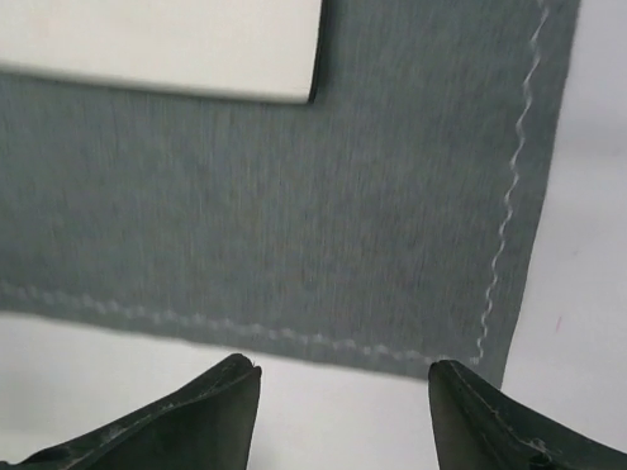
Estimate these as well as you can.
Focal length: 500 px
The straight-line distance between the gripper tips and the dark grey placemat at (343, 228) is 7.6in.
